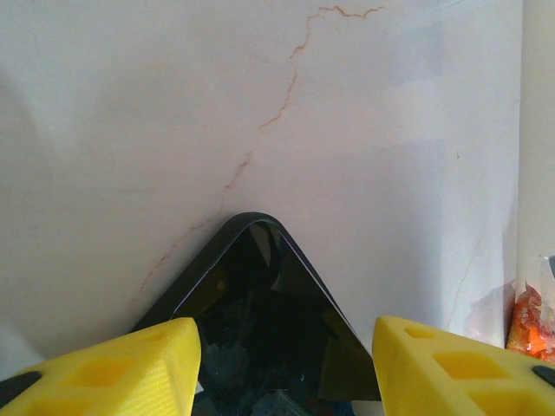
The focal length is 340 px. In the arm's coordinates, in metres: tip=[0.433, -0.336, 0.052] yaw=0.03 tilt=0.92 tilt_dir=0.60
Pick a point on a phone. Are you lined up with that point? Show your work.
Phone: pixel (284, 354)
Where the gripper would land, going straight down: (232, 317)
Gap right in the image ≈ 0.025 m
Gap up in the image ≈ -0.021 m
Image right, in the arm's axes = (cos(yaw), sin(yaw)) = (cos(0.03), sin(0.03)) = (1.000, 0.030)
Image up, in the arm's axes = (-sin(yaw), cos(yaw)) = (-0.030, 1.000)
Move = gap right × image right + gap up × image up = 0.025 × (1.000, 0.030) + (-0.021) × (-0.030, 1.000) = (0.026, -0.020) m
Goal = tip + move = (0.433, -0.336) + (0.026, -0.020) = (0.459, -0.356) m
Length of the move = √(0.026² + (-0.020)²) = 0.033 m
Lined up (within 0.02 m)? 0.033 ≥ 0.02, so no
